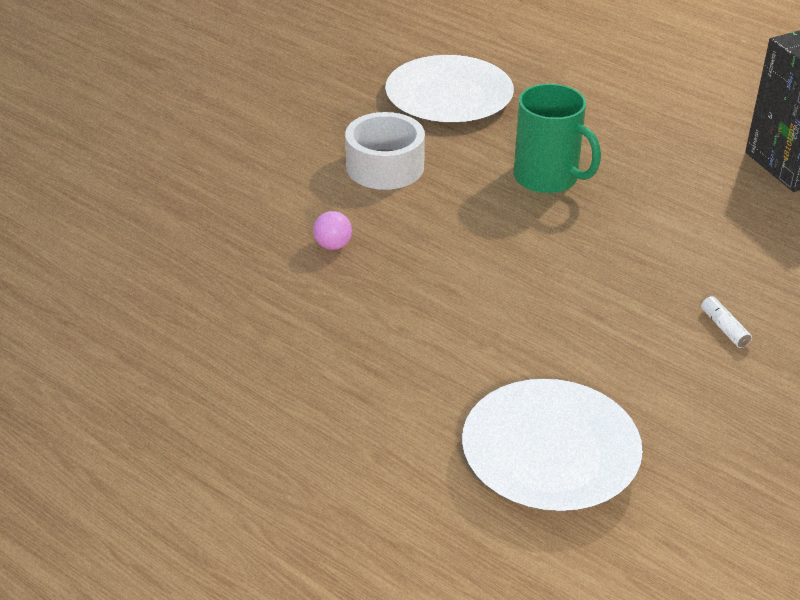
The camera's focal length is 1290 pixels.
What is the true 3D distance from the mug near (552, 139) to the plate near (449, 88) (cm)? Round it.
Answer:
About 26 cm
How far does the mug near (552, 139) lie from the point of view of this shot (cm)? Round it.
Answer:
About 148 cm
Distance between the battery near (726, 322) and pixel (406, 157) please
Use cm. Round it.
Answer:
About 42 cm
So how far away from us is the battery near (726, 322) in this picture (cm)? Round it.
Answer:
About 133 cm
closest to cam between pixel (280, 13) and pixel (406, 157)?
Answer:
Pixel (406, 157)
